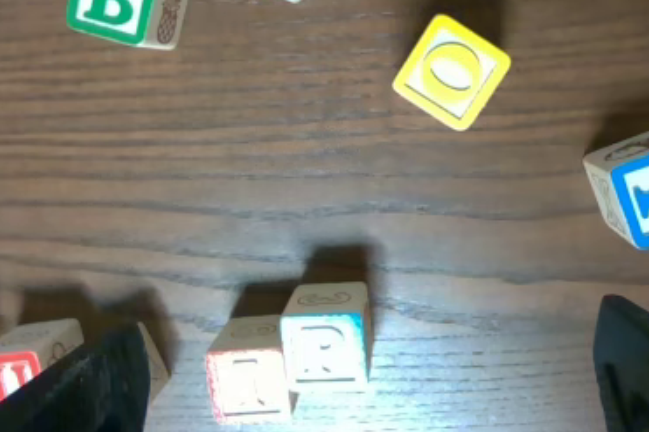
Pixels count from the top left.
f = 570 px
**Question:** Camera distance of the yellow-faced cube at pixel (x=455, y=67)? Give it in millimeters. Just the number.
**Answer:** 188

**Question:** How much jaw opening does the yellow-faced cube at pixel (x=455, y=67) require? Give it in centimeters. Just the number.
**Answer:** 2.9

